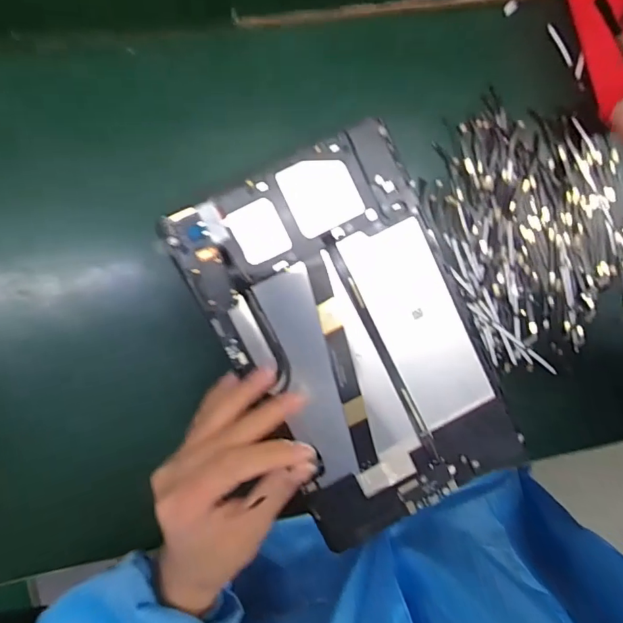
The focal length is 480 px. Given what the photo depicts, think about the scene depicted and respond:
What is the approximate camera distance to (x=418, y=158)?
0.354 m

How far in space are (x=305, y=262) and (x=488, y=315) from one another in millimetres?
161

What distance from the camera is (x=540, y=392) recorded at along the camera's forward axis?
0.376 m

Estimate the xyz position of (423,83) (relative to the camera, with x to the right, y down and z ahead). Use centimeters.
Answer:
(8.1, -16.5, 34.7)

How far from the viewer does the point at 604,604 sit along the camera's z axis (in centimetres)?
34.7

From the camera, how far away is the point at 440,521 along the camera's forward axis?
40.2cm

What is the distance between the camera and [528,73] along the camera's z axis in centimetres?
36.4

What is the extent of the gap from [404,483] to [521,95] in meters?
0.299

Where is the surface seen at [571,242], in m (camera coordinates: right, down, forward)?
(0.204, -0.054, 0.375)

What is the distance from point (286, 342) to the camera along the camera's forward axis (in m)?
0.300

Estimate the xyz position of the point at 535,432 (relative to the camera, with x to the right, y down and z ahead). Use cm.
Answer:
(17.2, 9.3, 36.8)

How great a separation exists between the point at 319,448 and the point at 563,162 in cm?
28.4

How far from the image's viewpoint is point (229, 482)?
0.798 feet

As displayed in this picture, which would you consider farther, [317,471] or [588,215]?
[588,215]

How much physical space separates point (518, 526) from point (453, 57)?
411 mm

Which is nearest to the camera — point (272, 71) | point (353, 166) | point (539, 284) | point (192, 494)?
point (192, 494)

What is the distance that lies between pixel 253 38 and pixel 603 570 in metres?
0.457

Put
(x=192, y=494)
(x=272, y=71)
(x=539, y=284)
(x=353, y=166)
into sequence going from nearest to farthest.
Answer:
(x=192, y=494) → (x=353, y=166) → (x=272, y=71) → (x=539, y=284)

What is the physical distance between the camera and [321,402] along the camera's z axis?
305 mm

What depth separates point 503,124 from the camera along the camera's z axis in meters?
0.359

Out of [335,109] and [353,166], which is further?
[335,109]

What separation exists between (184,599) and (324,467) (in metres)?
0.113
